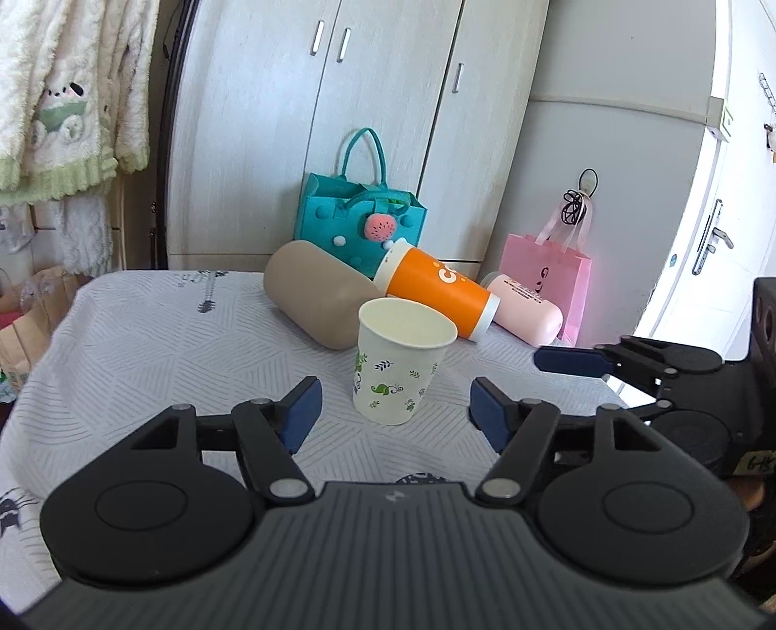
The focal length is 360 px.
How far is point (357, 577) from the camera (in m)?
0.04
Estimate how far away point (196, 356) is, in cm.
27.5
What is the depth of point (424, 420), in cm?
27.9
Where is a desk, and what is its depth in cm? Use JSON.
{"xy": [160, 349], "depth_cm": 26.6}
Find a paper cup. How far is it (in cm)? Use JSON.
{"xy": [402, 361], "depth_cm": 23.4}
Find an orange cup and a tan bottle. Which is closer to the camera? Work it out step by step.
Orange cup: pixel (439, 296), depth ≈ 39.0 cm
Tan bottle: pixel (315, 293), depth ≈ 31.2 cm
Compare the depths: 31.2 < 39.0
Closer to the camera: tan bottle
